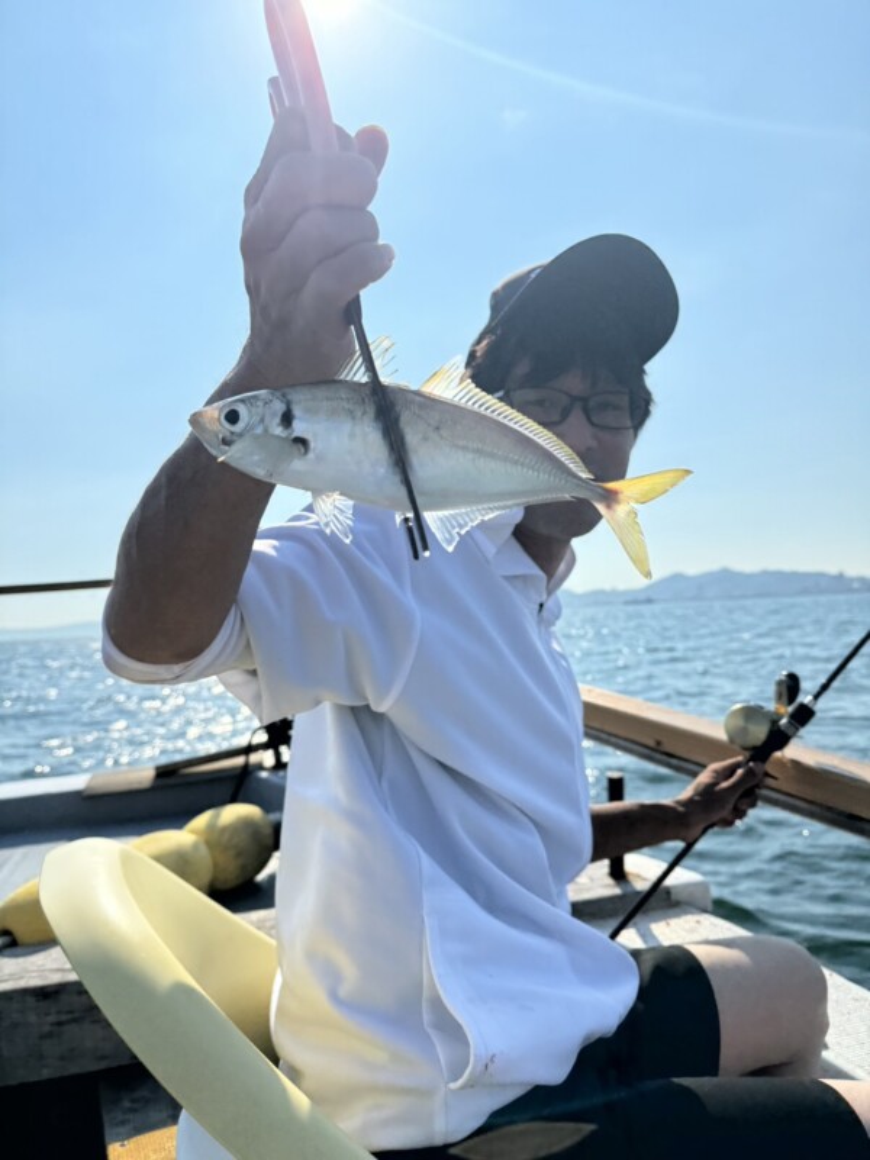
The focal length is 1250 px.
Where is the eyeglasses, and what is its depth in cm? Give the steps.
Pixel: (587, 403)
Edge pixels: (499, 396), (640, 413)
Apparent size = sqrt((640 - 499)**2 + (413 - 396)**2) = 142 px
True size ~ 13.0 cm
Depth = focal length * true size / apparent size = 1250 * 13.0 / 142 = 114.4 cm
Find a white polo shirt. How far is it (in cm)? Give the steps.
Pixel: (418, 825)
Edge pixels: (370, 512), (466, 1134)
Apparent size = sqrt((466 - 370)**2 + (1134 - 512)**2) = 629 px
True size ~ 47.3 cm
Depth = focal length * true size / apparent size = 1250 * 47.3 / 629 = 94.0 cm
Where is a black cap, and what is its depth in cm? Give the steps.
Pixel: (592, 296)
Edge pixels: (490, 300), (676, 293)
Apparent size = sqrt((676 - 490)**2 + (300 - 293)**2) = 186 px
True size ~ 17.6 cm
Depth = focal length * true size / apparent size = 1250 * 17.6 / 186 = 118.3 cm
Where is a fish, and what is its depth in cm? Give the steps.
Pixel: (437, 444)
Edge pixels: (193, 413), (689, 474)
Apparent size = sqrt((689 - 193)**2 + (474 - 413)**2) = 500 px
True size ~ 26.7 cm
Depth = focal length * true size / apparent size = 1250 * 26.7 / 500 = 66.8 cm
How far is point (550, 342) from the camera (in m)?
1.143
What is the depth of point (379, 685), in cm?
92.7
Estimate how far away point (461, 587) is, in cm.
101.2
